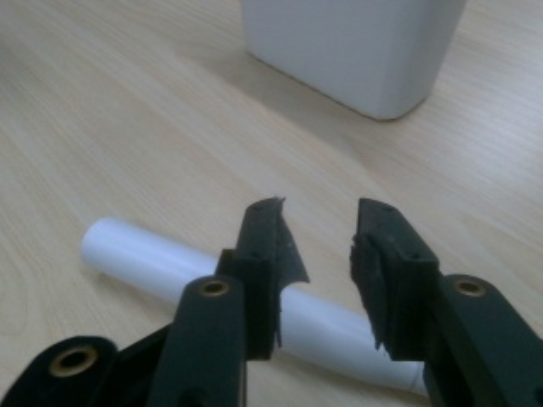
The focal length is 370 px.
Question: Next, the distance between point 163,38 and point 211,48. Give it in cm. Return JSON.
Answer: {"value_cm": 4.4}

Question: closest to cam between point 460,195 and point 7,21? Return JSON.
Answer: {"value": "point 460,195"}

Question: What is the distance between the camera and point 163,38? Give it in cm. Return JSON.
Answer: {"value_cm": 30.6}

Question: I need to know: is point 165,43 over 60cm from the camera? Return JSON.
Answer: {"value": false}

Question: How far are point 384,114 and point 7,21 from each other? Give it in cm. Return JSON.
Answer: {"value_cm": 33.6}

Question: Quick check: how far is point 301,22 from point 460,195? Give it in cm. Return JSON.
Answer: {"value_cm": 14.1}

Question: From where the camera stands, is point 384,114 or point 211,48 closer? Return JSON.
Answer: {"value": "point 384,114"}

